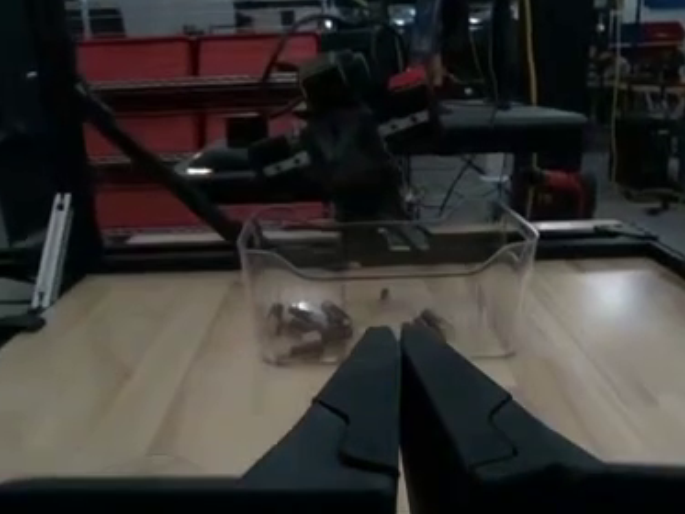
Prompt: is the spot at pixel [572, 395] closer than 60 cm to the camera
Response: Yes

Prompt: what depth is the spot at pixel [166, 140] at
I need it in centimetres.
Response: Approximately 278.8 cm

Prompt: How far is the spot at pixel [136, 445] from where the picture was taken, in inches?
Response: Approximately 16.3 in

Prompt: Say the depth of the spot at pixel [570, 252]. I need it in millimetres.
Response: Approximately 773 mm

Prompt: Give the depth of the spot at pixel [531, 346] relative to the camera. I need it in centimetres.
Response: Approximately 54.0 cm

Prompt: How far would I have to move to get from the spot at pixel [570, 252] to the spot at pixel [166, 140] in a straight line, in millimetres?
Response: Approximately 2371 mm

